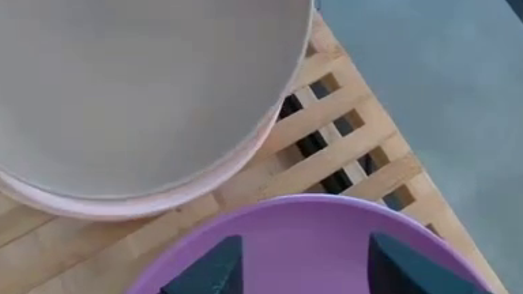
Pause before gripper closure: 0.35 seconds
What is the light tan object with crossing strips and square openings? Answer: It is a wooden lattice or slatted rack.
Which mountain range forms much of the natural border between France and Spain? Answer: The Pyrenees
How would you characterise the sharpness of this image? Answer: The image is somewhat soft and lacks fine detail.
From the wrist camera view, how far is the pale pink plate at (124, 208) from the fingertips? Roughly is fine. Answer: Around 0.13 m, I'd say.
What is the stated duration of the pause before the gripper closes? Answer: 0.35 seconds
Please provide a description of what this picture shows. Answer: The picture shows a close view from above of a pale round dish with a pinkish rim and a purple round dish, with a light wooden lattice beneath them and a grey-blue surface to the right.
